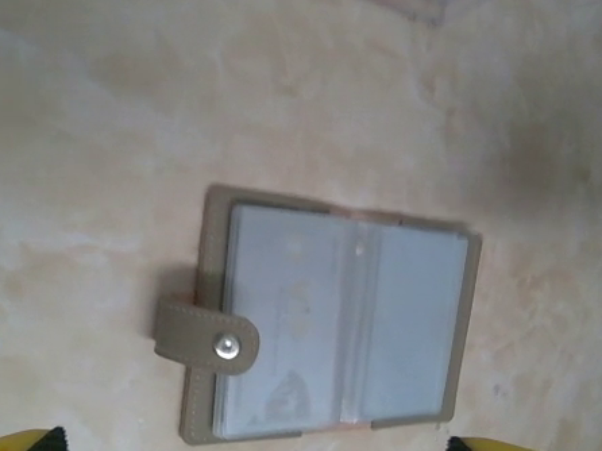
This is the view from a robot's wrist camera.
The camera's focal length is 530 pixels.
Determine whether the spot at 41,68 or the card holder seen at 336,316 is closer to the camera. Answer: spot at 41,68
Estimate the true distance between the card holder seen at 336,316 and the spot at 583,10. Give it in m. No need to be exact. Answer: 0.26
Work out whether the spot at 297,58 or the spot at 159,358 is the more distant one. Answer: spot at 297,58
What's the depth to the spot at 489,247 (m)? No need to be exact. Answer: 0.31
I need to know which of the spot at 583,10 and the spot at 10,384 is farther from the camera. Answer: spot at 583,10
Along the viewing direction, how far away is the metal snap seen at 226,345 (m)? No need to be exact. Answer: 0.19
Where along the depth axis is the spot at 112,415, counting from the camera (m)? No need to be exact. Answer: 0.19
